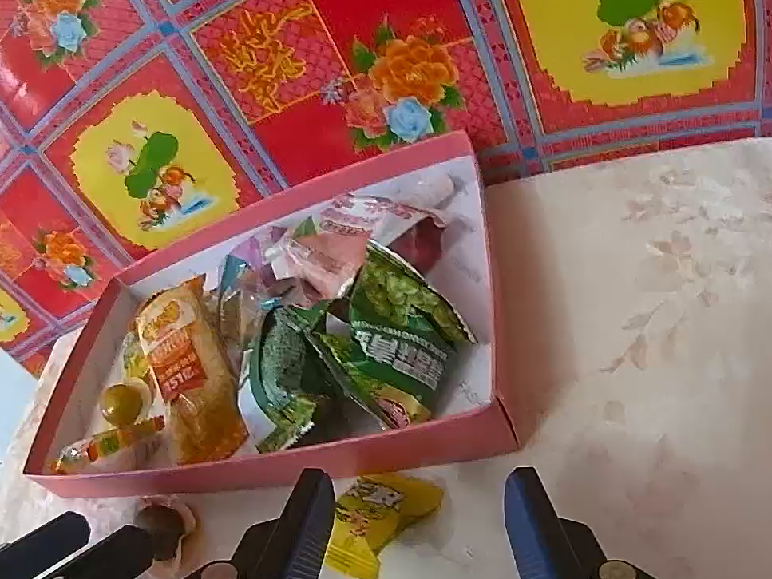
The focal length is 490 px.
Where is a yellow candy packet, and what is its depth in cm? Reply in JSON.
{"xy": [378, 521], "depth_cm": 14.0}
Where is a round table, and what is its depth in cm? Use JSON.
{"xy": [741, 378], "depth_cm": 13.9}
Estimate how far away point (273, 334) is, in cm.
18.0
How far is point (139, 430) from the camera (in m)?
0.215
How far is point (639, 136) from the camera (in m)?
0.232
